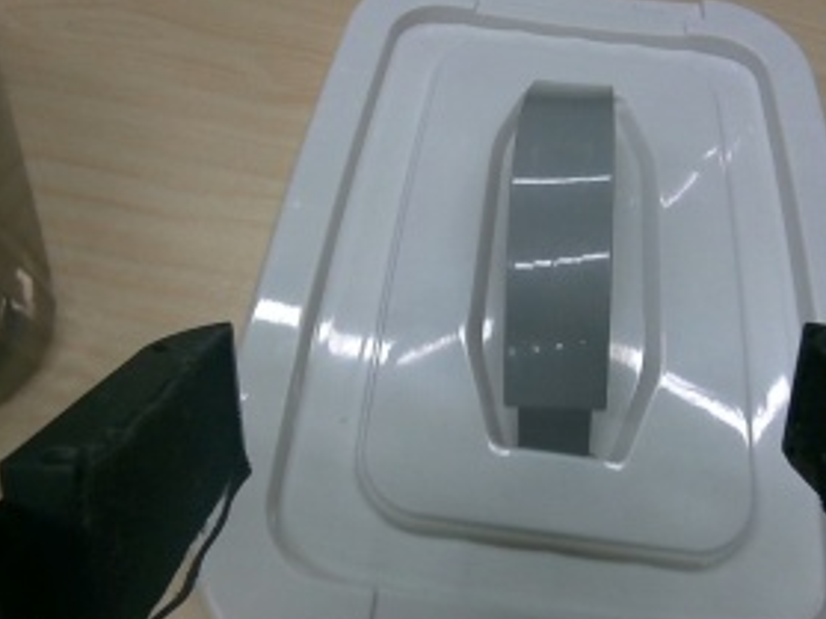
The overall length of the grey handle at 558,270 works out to 10 centimeters.
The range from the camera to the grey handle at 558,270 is 15 centimeters.
